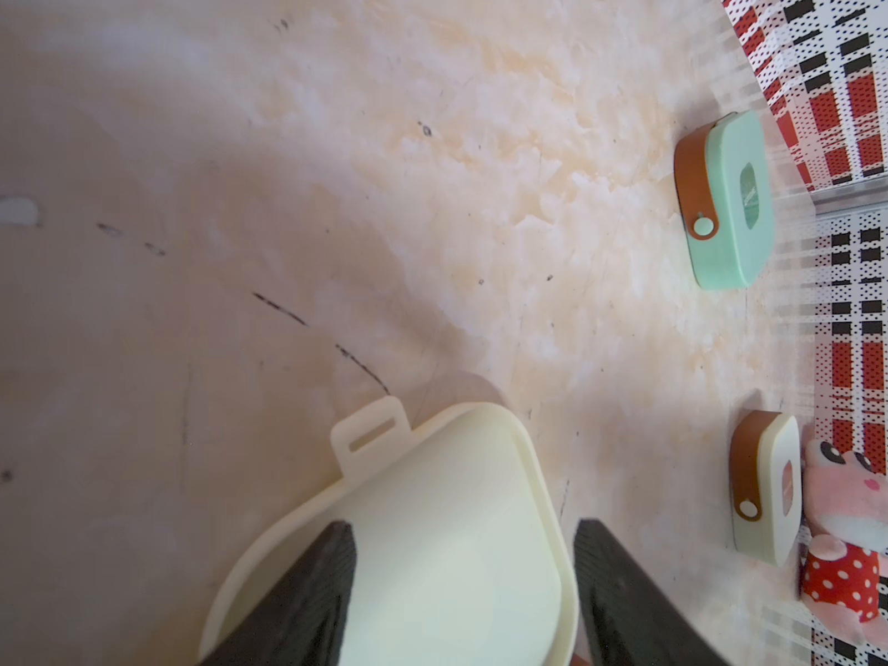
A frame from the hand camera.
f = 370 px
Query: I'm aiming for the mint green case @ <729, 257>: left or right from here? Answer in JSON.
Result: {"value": "right"}
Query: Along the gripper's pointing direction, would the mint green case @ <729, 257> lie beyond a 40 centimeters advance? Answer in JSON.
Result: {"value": false}
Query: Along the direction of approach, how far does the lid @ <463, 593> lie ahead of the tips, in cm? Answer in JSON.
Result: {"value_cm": 1.2}
